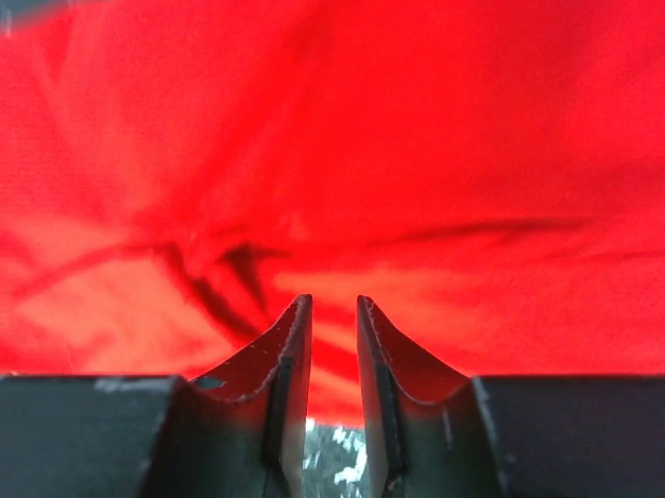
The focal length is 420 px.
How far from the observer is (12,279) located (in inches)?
9.97

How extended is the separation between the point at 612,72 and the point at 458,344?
4.65 inches

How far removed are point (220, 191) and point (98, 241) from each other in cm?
8.7

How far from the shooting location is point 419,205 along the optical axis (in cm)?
15.6

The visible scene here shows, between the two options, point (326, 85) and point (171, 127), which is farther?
point (171, 127)

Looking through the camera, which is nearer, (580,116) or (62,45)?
(580,116)

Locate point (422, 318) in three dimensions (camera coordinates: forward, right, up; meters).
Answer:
(0.184, 0.040, -0.031)

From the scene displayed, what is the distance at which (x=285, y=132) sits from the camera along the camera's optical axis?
156 millimetres

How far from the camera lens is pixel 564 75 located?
122mm

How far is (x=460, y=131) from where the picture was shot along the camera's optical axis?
13.8 centimetres

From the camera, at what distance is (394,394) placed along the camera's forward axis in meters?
0.073

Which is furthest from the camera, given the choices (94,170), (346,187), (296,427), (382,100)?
(94,170)

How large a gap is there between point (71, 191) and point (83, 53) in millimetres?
70

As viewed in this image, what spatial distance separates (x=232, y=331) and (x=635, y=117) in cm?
18.5

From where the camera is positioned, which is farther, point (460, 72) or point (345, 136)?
point (345, 136)

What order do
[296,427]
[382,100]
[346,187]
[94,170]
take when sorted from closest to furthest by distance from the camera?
[296,427], [382,100], [346,187], [94,170]

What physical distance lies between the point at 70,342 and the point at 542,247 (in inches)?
11.23

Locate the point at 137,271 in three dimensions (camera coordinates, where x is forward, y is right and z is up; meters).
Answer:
(0.207, -0.097, -0.011)

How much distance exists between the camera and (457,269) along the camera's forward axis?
0.544 feet

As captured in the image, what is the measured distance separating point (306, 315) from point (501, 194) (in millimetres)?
80

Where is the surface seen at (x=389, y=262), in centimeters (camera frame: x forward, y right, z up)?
(17.3, 2.4, -0.6)

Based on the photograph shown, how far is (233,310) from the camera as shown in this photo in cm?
20.6

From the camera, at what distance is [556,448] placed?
0.030 metres
